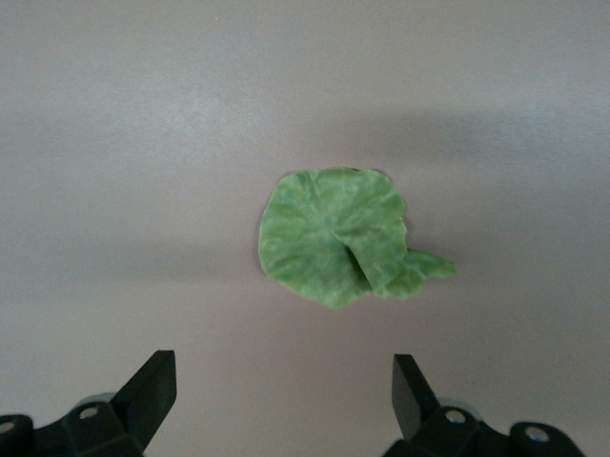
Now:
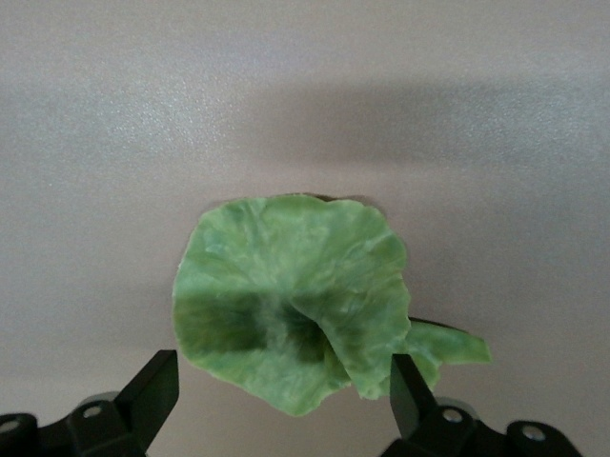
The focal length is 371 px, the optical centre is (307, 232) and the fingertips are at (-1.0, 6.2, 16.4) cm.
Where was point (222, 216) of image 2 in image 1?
[293, 180]
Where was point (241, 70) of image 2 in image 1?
[304, 95]
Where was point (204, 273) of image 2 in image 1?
[280, 216]
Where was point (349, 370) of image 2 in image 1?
[368, 277]
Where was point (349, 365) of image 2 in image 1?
[368, 273]
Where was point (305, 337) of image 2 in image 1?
[342, 257]
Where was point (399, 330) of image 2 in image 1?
[400, 253]
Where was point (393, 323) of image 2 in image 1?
[396, 248]
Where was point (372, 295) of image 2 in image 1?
[383, 230]
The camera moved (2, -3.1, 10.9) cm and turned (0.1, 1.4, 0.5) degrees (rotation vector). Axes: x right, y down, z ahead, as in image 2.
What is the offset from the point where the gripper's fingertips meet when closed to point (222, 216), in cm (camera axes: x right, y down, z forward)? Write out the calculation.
In image 1: (293, 180)
Lens distortion: small
Corrected for the turn = (293, 180) rotated by (-0.1, -1.4, -0.5) degrees = (283, 181)
Parallax in x = 283 - 222 = 61 px
Pixels from centre = 283 - 307 = -24 px
Depth = (focal length * move right - pixels from centre * move ahead) / parallax = (371 * 2 - (-24) * 10.9) / 61 = (742 - (-261.6)) / 61 = 1003.6 / 61 = 16.5 cm
Right of the camera = (x - centre x) * depth / focal length = (222 - 307) * 16.5 / 371 = -3.8 cm
Down from the camera = (y - centre y) * depth / focal length = (216 - 232) * 16.5 / 371 = -0.7 cm
From the fingertips = (right, down, depth) - fingertips = (-3.8, -0.7, 16.5) - (-1.0, 6.2, 16.4) = (-2.8, -6.9, 0.1) cm
Between the fingers? no
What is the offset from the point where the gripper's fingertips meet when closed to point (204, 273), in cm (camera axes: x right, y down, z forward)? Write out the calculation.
In image 1: (280, 216)
Lens distortion: small
Corrected for the turn = (280, 216) rotated by (-0.1, -1.4, -0.5) degrees = (271, 217)
Parallax in x = 271 - 204 = 67 px
Pixels from centre = 271 - 307 = -36 px
Depth = (focal length * move right - pixels from centre * move ahead) / parallax = (371 * 2 - (-36) * 10.9) / 67 = (742 - (-392.4)) / 67 = 1134.4 / 67 = 16.9 cm
Right of the camera = (x - centre x) * depth / focal length = (204 - 307) * 16.9 / 371 = -4.7 cm
Down from the camera = (y - centre y) * depth / focal length = (273 - 232) * 16.9 / 371 = 1.9 cm
From the fingertips = (right, down, depth) - fingertips = (-4.7, 1.9, 16.9) - (-1.0, 6.2, 16.4) = (-3.7, -4.3, 0.5) cm
Between the fingers? no
